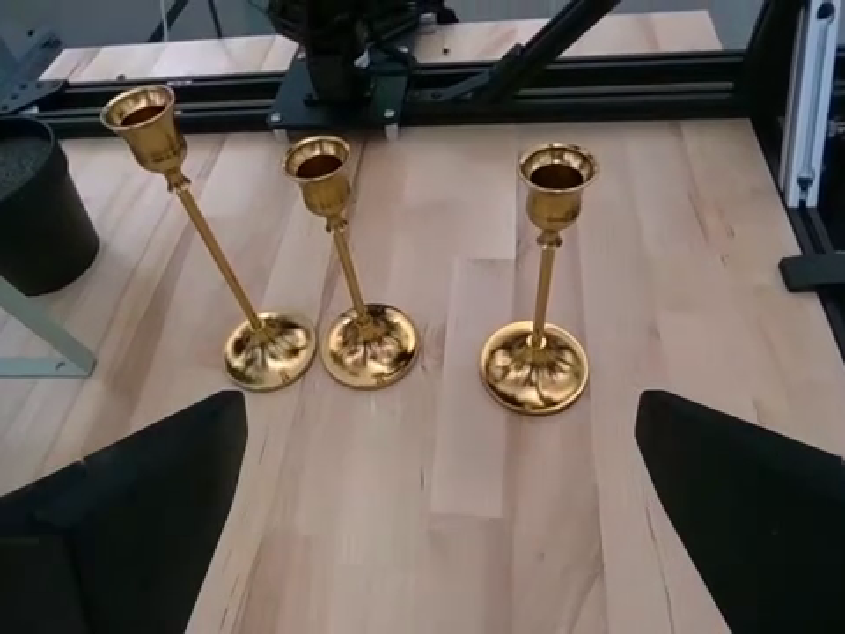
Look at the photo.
Prompt: How far apart sideways are the gripper tips and the candle stick holder @ (271, 344), and in what direction?
[A] left 95 millimetres
[B] right 95 millimetres
Response: A

Prompt: How much more must the gripper move forward for its fingers to be level with the candle stick holder @ (271, 344)?
[A] 78 millimetres
[B] 143 millimetres
[C] 264 millimetres
Response: C

